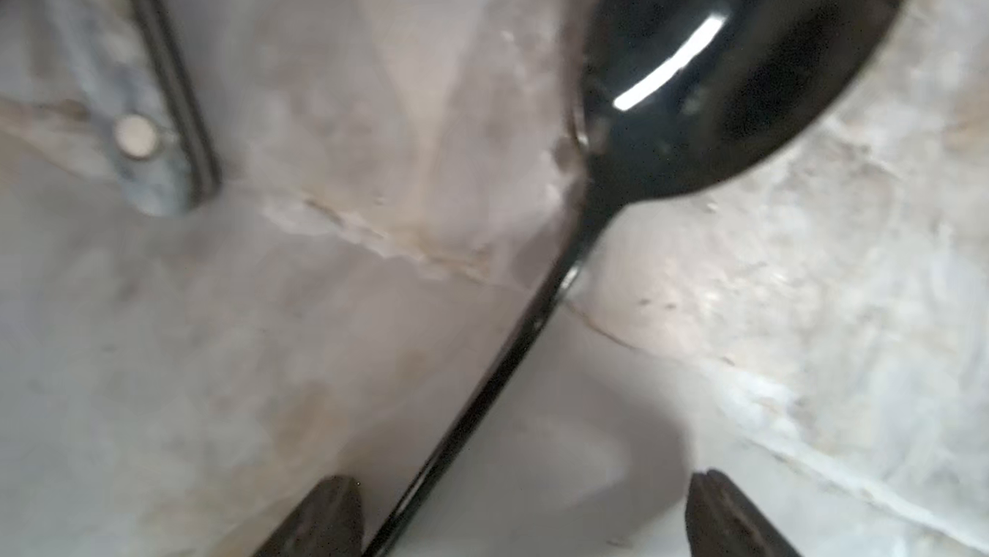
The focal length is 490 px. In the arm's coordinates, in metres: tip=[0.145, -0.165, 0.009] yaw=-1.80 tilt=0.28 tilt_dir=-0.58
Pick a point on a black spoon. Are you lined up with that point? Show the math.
Black spoon: at (746, 4)
Going straight down, the gripper lands at: (526, 486)
Offset right in the picture: about 0.029 m
Offset up in the picture: about 0.082 m
Picture right, in the arm's axes = (cos(yaw), sin(yaw)) = (cos(-1.80), sin(-1.80)) = (-0.227, -0.974)
Picture up, in the arm's axes = (-sin(yaw), cos(yaw)) = (0.974, -0.227)
Move = offset right * picture right + offset up * picture up = 0.029 * (-0.227, -0.974) + 0.082 * (0.974, -0.227) = (0.073, -0.047) m
Goal = tip + move = (0.145, -0.165) + (0.073, -0.047) = (0.218, -0.212) m
Length of the move = sqrt(0.073^2 + (-0.047)^2) = 0.087 m
Lined up (within 0.02 m)? 0.087 >= 0.02, so no
